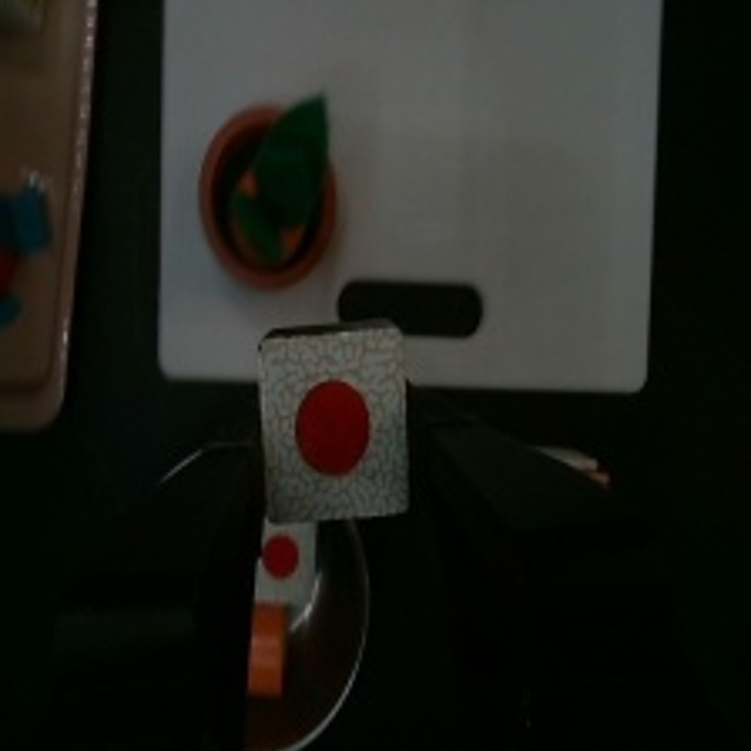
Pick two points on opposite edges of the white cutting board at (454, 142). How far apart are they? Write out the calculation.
True size ≈ 26.7 cm
Edges: (165, 135), (654, 148)
Size in the image = sqrt((654 - 165)^2 + (148 - 135)^2) = 489 px
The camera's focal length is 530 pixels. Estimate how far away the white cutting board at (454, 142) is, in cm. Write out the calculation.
Depth = focal length * true size / size in the image = 530 * 26.7 / 489 = 28.9 cm
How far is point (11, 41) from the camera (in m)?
0.269
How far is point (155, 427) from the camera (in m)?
0.282
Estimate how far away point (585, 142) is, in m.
0.287
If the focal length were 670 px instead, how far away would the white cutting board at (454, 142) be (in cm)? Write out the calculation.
Depth = focal length * true size / size in the image = 670 * 26.7 / 489 = 36.6 cm
